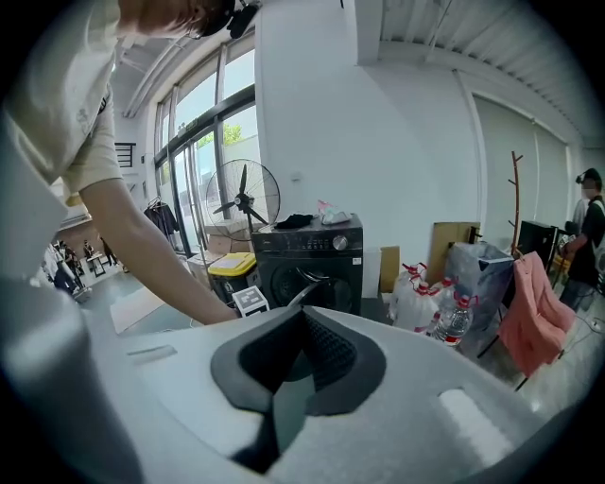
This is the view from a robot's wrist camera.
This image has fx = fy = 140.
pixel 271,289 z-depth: 83.5cm.
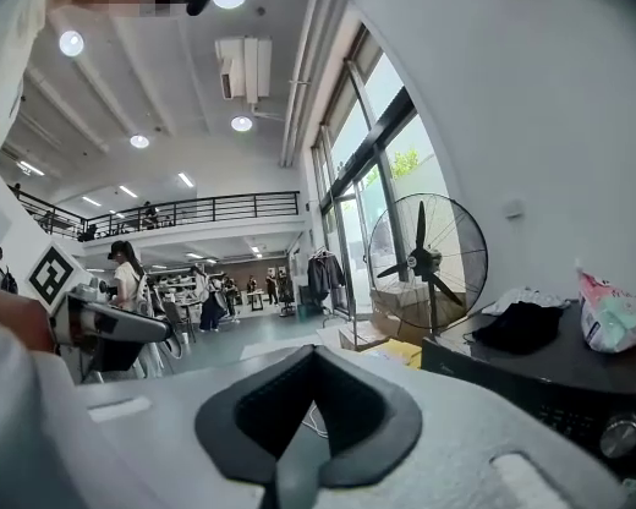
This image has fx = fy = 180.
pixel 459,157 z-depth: 88.1cm.
